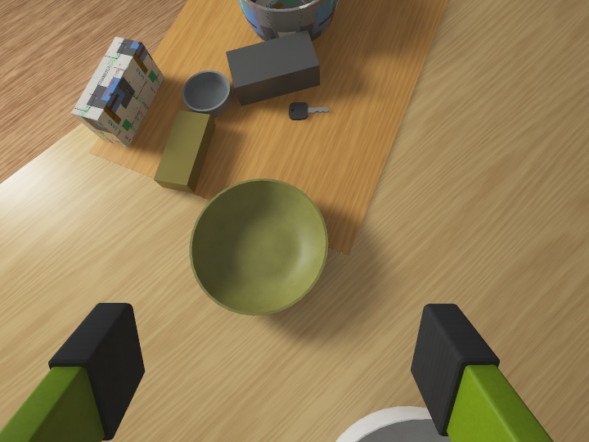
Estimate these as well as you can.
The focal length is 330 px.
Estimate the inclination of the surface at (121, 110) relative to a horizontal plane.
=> 90°
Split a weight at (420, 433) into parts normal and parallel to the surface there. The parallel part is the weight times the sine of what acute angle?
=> 0°
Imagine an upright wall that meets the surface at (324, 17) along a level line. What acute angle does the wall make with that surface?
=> 8°
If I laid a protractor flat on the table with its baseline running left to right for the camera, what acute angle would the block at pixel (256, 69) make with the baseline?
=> 14°
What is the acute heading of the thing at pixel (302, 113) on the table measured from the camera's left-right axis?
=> 1°
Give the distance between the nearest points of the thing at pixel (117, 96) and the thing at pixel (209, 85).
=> 5.1 centimetres
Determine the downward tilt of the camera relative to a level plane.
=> 72°
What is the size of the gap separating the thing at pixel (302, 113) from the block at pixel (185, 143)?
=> 10.5 centimetres
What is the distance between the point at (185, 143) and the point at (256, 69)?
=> 13.8 centimetres
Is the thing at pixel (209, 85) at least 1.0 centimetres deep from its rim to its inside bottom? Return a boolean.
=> true
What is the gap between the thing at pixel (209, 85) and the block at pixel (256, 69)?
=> 0.7 centimetres
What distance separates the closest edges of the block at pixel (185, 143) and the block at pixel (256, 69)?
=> 4.6 centimetres
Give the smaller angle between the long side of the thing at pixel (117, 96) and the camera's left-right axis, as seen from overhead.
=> 72°
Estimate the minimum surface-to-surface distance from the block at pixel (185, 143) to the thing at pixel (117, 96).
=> 6.4 centimetres
